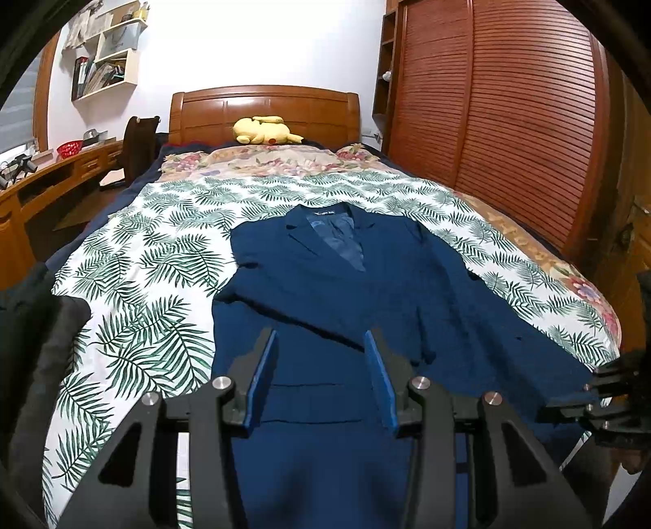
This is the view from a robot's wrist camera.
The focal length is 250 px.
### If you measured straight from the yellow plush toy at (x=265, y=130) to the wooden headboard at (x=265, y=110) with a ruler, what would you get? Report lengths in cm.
26.7

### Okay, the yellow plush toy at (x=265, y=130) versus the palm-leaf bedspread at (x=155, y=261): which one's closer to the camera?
palm-leaf bedspread

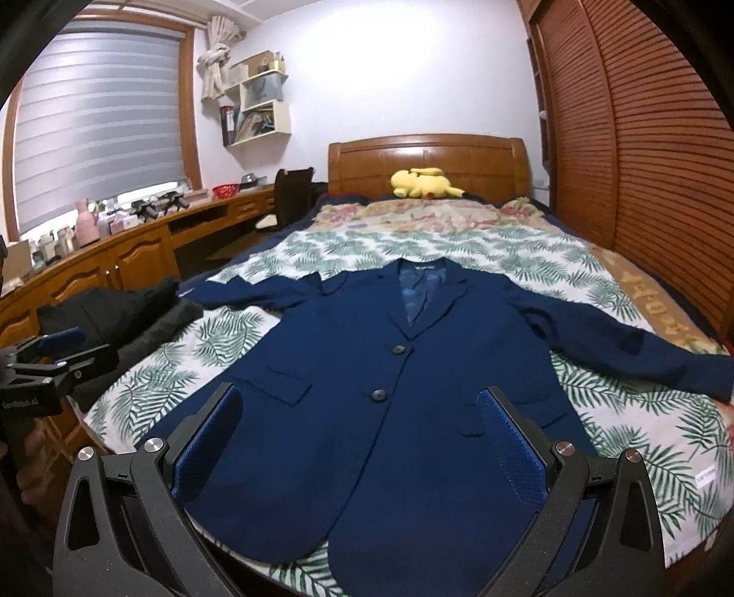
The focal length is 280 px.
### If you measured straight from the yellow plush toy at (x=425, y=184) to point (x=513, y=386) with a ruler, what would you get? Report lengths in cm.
161.1

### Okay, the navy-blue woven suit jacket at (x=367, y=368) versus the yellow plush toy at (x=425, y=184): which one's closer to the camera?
navy-blue woven suit jacket

